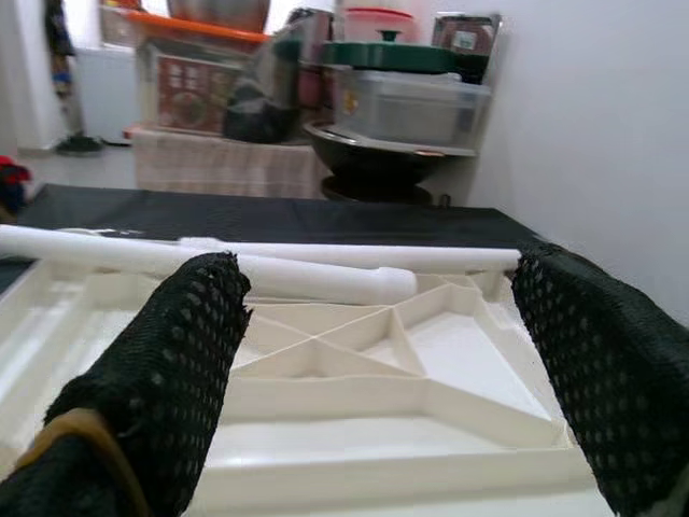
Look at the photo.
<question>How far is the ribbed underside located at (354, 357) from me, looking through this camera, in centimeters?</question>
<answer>The distance from the camera to the ribbed underside located at (354, 357) is 31.6 centimeters.</answer>
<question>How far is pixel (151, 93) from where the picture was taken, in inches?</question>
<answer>The camera is separated from pixel (151, 93) by 40.7 inches.</answer>
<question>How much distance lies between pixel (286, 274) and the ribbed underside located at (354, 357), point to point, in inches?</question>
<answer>The distance separating pixel (286, 274) and the ribbed underside located at (354, 357) is roughly 3.9 inches.</answer>
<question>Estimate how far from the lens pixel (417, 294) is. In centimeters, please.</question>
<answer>The range from the camera to pixel (417, 294) is 40.8 centimeters.</answer>
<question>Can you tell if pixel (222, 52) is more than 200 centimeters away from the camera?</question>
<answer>No</answer>
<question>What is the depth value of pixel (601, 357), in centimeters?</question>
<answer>Pixel (601, 357) sits 7.0 centimeters from the camera.</answer>
